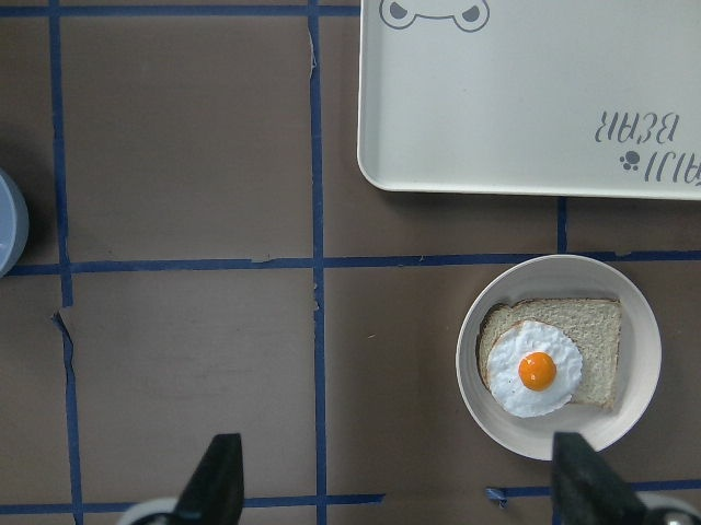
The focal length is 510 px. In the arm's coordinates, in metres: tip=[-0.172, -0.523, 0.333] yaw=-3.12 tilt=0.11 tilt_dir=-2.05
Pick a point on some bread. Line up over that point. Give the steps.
Bread: at (589, 322)
Going straight down, the gripper lands at: (351, 316)
Error right in the picture ≈ 0.229 m
Error up in the picture ≈ -0.009 m
Picture right, in the arm's axes = (cos(yaw), sin(yaw)) = (cos(-3.12), sin(-3.12)) = (-1.000, -0.022)
Picture up, in the arm's axes = (-sin(yaw), cos(yaw)) = (0.022, -1.000)
Move = error right × picture right + error up × picture up = 0.229 × (-1.000, -0.022) + (-0.009) × (0.022, -1.000) = (-0.229, 0.004) m
Goal = tip + move = (-0.172, -0.523) + (-0.229, 0.004) = (-0.401, -0.519) m
Distance to move = √((-0.229)² + 0.004²) = 0.229 m
Already lined up (within 0.02 m)? 0.229 ≥ 0.02, so no
